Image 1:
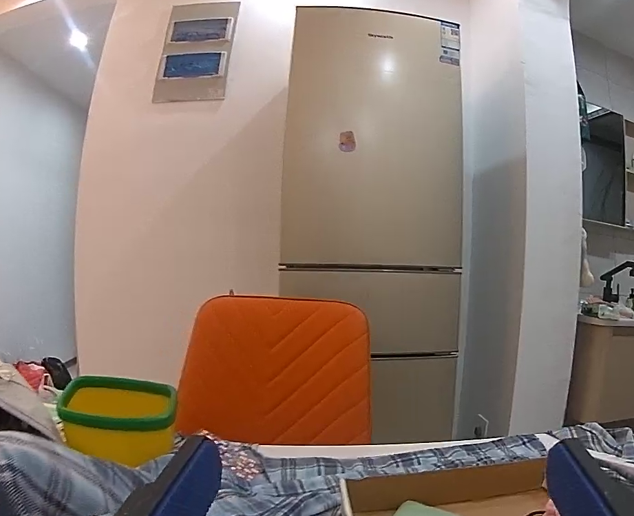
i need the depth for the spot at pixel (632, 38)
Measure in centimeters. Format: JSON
{"estimate_cm": 161.6}
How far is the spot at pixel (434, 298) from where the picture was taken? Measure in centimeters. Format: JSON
{"estimate_cm": 116.8}
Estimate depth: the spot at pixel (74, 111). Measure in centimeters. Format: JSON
{"estimate_cm": 314.9}
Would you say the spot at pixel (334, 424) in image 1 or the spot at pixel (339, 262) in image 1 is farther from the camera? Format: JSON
{"estimate": "spot at pixel (339, 262) in image 1"}
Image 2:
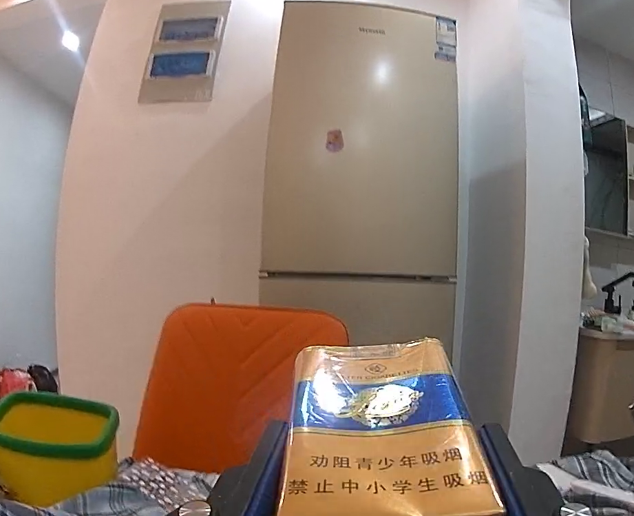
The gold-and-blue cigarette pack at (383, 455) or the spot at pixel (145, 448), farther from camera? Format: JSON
{"estimate": "spot at pixel (145, 448)"}
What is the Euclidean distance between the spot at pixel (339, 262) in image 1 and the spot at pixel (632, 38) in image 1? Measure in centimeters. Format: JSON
{"estimate_cm": 210.4}
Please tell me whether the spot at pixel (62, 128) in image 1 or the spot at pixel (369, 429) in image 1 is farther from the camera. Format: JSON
{"estimate": "spot at pixel (62, 128) in image 1"}
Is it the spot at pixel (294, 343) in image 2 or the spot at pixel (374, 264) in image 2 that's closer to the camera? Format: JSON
{"estimate": "spot at pixel (294, 343) in image 2"}
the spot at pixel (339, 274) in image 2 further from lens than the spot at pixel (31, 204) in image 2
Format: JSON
{"estimate": false}
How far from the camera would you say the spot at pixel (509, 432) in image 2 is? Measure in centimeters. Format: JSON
{"estimate_cm": 116.4}
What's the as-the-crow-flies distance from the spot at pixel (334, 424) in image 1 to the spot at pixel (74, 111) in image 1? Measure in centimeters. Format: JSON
{"estimate_cm": 368.3}
